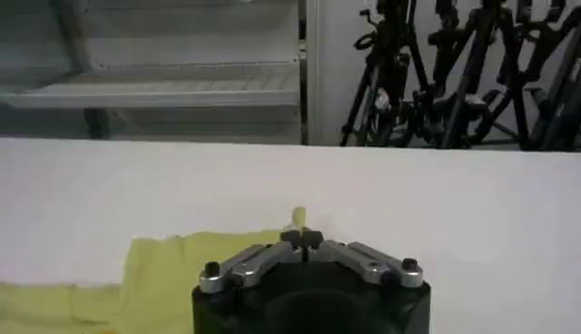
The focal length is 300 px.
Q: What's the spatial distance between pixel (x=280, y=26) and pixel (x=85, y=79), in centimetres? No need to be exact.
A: roughly 73 centimetres
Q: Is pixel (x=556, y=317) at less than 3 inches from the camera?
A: no
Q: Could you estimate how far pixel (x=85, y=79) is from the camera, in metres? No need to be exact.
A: roughly 1.08 metres
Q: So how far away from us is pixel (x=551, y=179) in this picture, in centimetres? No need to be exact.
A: roughly 29 centimetres
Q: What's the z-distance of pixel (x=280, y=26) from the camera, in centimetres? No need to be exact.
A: roughly 107 centimetres
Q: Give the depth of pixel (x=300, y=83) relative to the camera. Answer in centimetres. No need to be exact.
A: roughly 70 centimetres
